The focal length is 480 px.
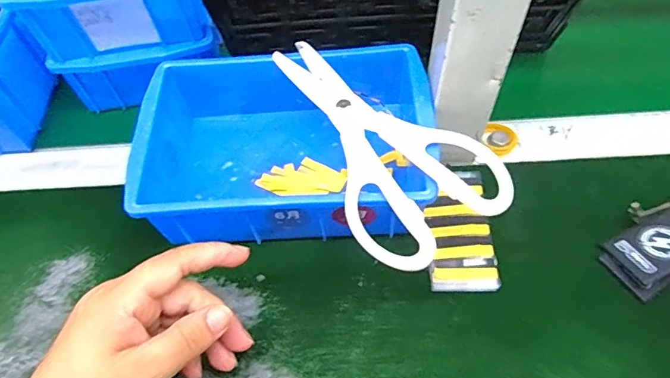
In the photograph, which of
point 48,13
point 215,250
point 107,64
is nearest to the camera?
point 215,250

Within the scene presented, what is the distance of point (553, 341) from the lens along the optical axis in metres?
0.298

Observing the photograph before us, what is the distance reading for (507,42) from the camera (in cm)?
27.7

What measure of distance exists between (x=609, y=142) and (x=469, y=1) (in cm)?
20.8

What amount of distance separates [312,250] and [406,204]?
9.6cm

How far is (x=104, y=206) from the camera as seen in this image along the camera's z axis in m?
0.371

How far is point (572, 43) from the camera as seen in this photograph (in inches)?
27.85

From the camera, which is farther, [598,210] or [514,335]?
[598,210]

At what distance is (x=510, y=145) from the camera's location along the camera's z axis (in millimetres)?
378

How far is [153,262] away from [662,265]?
310 mm

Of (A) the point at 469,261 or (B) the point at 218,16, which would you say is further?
(B) the point at 218,16

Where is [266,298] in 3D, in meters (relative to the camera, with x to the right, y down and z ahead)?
(-0.047, 0.075, 0.325)

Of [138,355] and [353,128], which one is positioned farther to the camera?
[353,128]

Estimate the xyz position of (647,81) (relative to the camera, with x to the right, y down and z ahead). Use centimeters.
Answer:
(47.1, -16.2, 71.7)

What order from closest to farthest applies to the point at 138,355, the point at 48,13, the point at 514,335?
1. the point at 138,355
2. the point at 514,335
3. the point at 48,13

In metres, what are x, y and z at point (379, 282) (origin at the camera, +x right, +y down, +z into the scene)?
(0.030, 0.064, 0.326)

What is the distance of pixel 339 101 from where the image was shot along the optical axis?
1.048 feet

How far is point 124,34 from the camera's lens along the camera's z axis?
371 millimetres

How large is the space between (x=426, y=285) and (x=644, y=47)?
1.977 ft

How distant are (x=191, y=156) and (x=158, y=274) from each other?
158mm

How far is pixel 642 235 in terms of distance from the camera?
32.2 cm

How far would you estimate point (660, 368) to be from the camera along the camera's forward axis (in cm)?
29.0

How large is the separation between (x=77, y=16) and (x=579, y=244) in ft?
1.298
